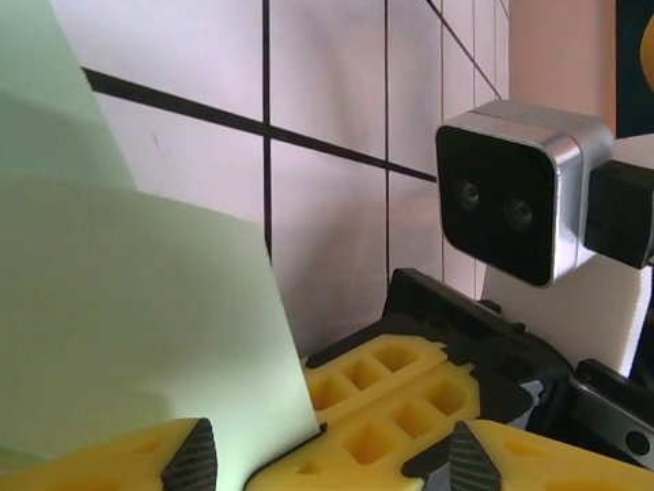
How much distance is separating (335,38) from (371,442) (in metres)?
0.139

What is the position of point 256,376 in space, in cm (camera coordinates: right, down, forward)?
(-1.6, 2.9, 11.9)

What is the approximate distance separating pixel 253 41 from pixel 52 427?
10.8 centimetres

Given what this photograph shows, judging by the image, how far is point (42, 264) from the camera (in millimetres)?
89

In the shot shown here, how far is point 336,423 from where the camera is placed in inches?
5.19

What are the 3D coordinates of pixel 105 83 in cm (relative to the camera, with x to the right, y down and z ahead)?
(-4.3, -3.1, 10.3)

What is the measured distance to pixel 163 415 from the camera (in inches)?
4.23

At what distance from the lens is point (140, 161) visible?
0.111 m

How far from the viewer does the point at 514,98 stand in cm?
65.6

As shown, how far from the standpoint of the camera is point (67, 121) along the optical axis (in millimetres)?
96

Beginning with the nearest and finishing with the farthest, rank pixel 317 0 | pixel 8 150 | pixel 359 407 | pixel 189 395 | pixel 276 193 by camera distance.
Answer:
pixel 8 150 < pixel 189 395 < pixel 359 407 < pixel 276 193 < pixel 317 0

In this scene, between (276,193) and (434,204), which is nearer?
(276,193)

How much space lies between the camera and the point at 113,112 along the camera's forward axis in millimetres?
105

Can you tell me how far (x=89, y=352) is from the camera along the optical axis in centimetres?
9.6

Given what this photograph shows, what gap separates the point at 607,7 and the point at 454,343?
62.6 centimetres

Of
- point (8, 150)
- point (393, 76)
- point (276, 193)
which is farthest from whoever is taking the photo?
point (393, 76)

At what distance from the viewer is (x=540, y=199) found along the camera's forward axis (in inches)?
4.99

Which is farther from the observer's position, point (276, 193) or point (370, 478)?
point (276, 193)

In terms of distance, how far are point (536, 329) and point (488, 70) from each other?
372mm

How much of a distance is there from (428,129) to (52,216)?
0.809 ft

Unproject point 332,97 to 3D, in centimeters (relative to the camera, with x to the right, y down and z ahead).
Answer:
(0.2, -5.3, 19.3)

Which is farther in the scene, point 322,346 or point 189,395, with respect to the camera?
point 322,346

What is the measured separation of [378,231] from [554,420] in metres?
0.108
